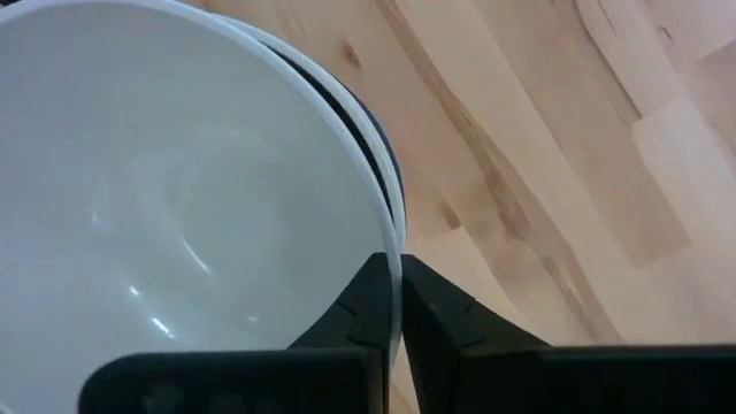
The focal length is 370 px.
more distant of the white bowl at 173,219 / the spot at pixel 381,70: spot at pixel 381,70
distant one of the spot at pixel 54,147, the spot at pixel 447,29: spot at pixel 447,29
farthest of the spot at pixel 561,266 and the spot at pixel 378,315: spot at pixel 561,266
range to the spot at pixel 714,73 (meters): 0.253
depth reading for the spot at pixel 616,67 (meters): 0.260
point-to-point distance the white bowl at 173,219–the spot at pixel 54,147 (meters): 0.046
